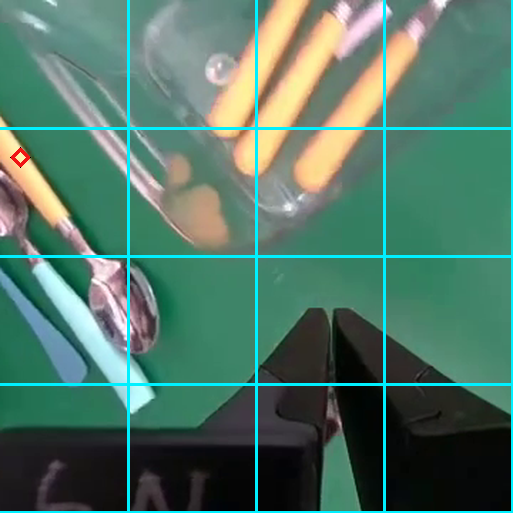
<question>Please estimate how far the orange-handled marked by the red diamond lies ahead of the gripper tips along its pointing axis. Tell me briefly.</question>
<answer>About 189 mm along the axis.</answer>
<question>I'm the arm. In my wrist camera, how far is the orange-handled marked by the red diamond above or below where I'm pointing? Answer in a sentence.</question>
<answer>Moving 11 mm up aligns it.</answer>
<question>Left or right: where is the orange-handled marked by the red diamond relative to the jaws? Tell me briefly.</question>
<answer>Looks like left.</answer>
